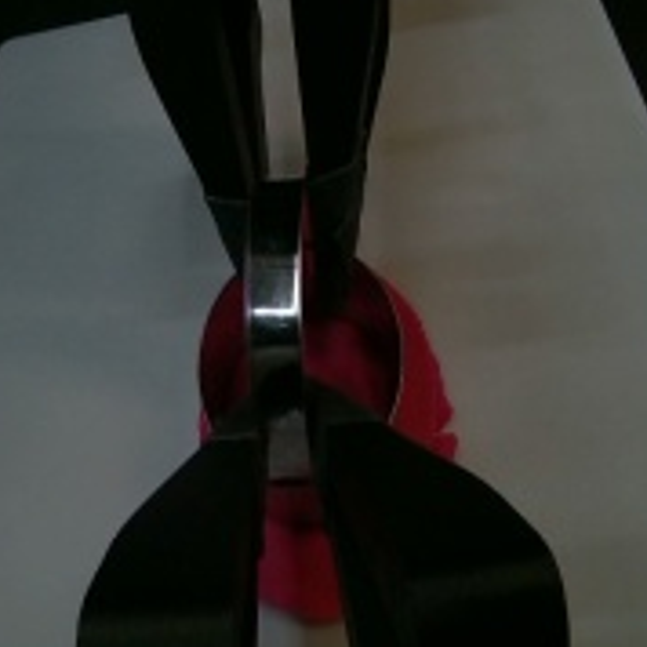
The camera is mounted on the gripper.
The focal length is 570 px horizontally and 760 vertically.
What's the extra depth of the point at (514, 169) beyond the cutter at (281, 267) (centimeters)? With the cutter at (281, 267) set to zero depth, the point at (514, 169) sits at 7.0 cm.
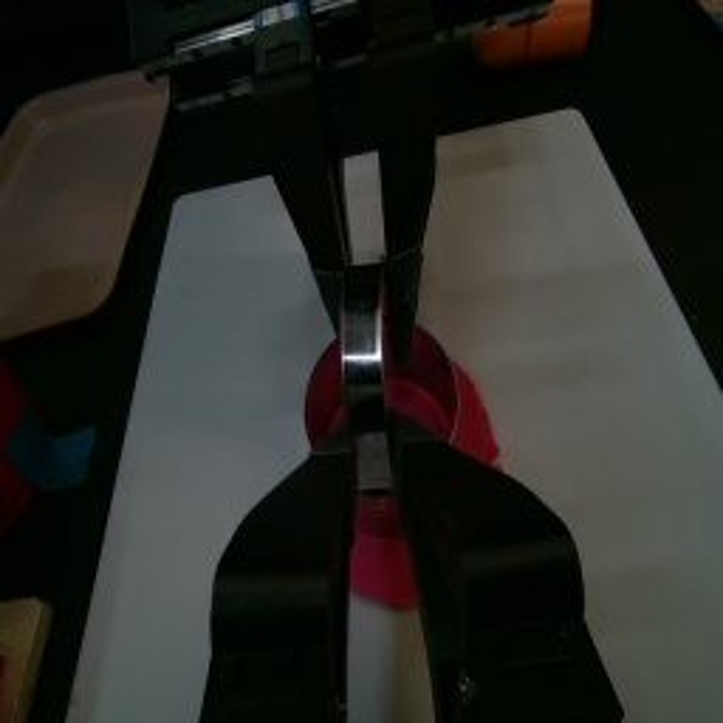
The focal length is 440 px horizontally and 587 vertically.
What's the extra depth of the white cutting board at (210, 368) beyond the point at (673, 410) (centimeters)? With the point at (673, 410) set to zero depth, the white cutting board at (210, 368) sits at 4.9 cm.
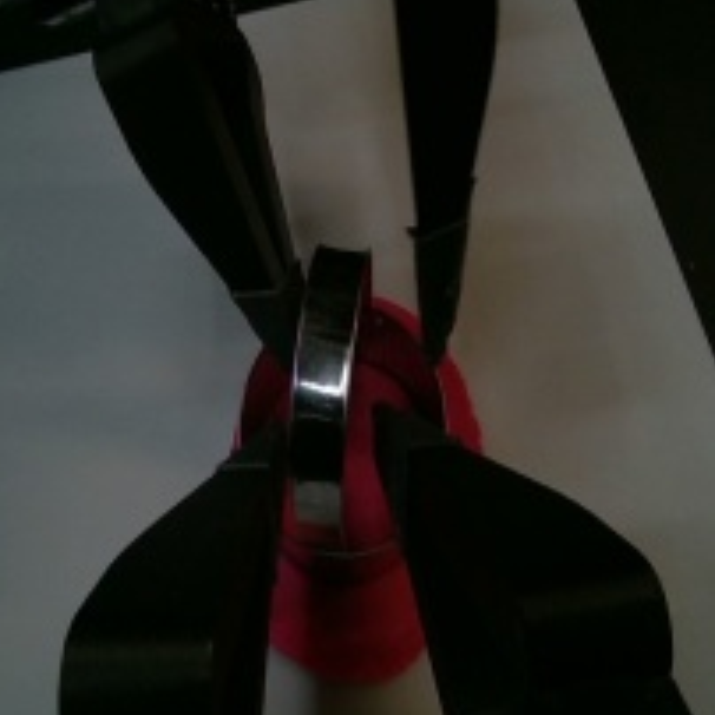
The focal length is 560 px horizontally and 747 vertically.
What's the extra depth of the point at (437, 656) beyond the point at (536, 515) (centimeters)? With the point at (536, 515) set to zero depth, the point at (437, 656) sits at 2.2 cm.
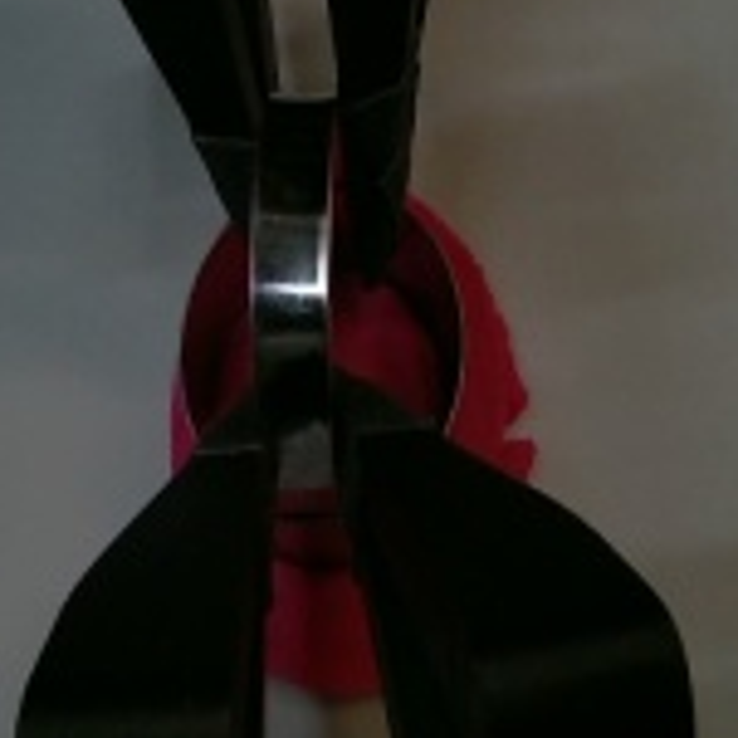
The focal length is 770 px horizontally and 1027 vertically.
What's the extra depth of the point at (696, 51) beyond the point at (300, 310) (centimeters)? With the point at (300, 310) set to zero depth, the point at (696, 51) sits at 5.2 cm.
